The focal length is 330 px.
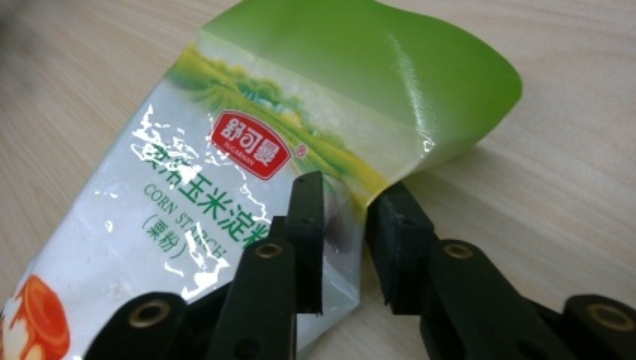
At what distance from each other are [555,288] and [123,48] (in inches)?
10.21

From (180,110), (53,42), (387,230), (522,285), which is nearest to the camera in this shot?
(387,230)

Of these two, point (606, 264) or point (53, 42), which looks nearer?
point (606, 264)

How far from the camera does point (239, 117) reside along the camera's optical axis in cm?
12.3

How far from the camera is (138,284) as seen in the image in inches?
4.28

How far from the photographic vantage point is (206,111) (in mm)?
131

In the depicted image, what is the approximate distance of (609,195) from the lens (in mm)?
98

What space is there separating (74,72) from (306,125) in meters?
0.216

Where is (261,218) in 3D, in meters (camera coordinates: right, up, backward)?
(-0.018, -0.012, -0.103)

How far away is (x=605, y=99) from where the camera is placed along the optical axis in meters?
0.104

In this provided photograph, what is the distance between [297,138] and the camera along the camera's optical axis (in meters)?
0.109

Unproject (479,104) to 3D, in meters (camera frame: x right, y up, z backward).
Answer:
(0.044, 0.021, -0.088)

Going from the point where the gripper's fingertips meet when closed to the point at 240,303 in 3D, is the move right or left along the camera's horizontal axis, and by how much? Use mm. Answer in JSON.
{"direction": "left", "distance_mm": 22}

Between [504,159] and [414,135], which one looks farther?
[504,159]

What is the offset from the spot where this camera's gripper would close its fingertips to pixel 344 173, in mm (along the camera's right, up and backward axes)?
(-1, 8, 15)

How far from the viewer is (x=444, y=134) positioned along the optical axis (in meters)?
0.087

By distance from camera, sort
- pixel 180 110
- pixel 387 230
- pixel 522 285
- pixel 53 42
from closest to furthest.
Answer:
pixel 387 230, pixel 522 285, pixel 180 110, pixel 53 42

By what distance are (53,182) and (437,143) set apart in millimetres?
238

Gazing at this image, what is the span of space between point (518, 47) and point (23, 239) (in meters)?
0.291

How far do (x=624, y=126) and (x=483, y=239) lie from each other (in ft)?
0.179

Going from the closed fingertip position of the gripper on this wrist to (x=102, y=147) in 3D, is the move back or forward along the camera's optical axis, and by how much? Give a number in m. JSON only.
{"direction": "forward", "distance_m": 0.085}

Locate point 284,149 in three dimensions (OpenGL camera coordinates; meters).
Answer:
(-0.011, 0.010, -0.110)

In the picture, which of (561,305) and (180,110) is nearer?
(561,305)

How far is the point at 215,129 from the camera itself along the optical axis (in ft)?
0.412

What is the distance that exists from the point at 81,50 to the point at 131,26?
0.164 feet

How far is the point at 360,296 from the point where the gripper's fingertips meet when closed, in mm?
38

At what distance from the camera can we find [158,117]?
139 mm
